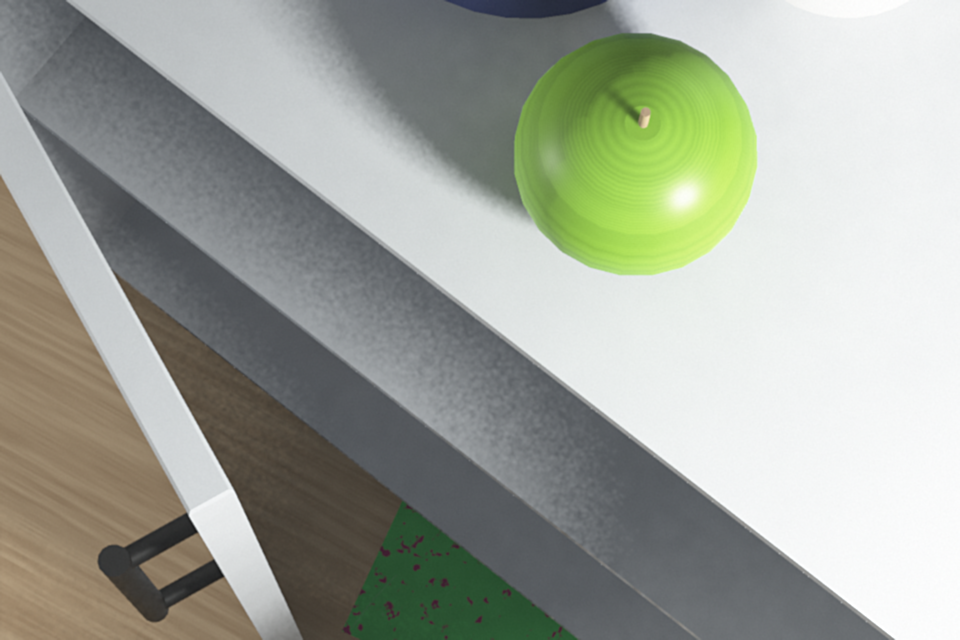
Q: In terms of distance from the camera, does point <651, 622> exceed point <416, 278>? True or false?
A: True.
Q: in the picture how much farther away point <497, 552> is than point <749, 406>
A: Around 1.5 feet.
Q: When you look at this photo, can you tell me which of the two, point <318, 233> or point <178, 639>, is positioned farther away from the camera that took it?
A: Point <178, 639>.
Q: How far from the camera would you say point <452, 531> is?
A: Around 4.1 feet.
